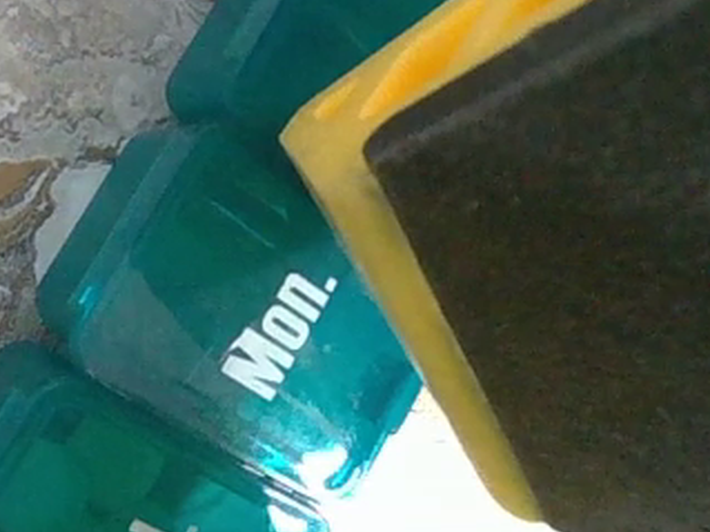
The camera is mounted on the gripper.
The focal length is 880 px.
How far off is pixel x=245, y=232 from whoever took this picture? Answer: Roughly 0.090m.
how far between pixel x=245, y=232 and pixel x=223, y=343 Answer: Roughly 0.012m.
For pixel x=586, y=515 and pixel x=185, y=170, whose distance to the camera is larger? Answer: Pixel x=185, y=170.
